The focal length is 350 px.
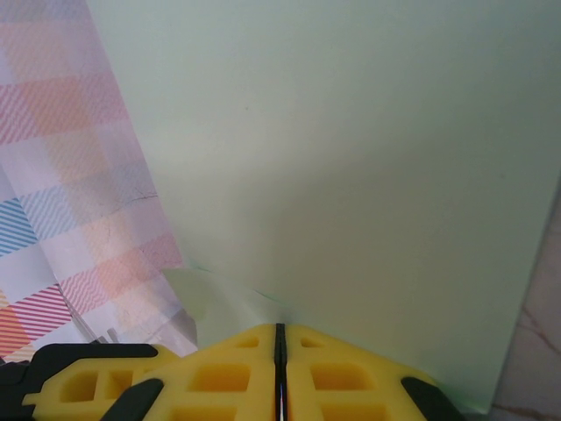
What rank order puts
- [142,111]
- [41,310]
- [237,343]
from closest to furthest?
1. [237,343]
2. [142,111]
3. [41,310]

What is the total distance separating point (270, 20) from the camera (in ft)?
0.185

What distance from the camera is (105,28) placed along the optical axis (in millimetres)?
100

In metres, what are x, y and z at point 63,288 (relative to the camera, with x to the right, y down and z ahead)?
(-0.366, 0.131, 0.587)

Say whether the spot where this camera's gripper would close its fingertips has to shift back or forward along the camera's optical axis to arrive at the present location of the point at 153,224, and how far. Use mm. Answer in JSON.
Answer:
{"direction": "forward", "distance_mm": 43}

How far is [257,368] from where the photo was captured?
0.066m

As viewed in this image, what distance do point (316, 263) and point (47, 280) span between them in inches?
28.30

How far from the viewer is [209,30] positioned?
68mm

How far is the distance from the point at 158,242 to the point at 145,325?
0.107 m

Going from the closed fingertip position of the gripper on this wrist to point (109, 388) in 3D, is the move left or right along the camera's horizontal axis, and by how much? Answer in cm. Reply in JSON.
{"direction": "left", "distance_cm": 5.6}

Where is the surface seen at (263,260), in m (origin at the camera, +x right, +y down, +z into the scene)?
(-0.003, 0.012, 0.087)

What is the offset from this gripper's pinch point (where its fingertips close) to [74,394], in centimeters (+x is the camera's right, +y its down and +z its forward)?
(-6.8, 2.5, 1.9)

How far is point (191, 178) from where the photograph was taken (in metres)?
0.098

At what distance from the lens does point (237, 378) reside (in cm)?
7.1

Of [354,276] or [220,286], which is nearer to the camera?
[354,276]

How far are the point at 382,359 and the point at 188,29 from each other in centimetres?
8.0

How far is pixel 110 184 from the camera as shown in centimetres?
15.9

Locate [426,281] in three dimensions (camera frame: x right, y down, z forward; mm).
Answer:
(24, 11, 55)

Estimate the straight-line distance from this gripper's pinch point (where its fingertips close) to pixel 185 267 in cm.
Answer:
5.1

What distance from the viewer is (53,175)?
252 millimetres

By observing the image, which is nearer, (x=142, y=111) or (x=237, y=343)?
(x=237, y=343)

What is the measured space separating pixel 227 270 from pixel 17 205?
646mm

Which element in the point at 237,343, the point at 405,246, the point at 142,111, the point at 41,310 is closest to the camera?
the point at 405,246

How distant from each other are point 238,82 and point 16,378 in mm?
115

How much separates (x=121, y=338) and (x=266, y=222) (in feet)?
1.010

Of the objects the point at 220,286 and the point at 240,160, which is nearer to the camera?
the point at 240,160

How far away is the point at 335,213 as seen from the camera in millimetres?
63
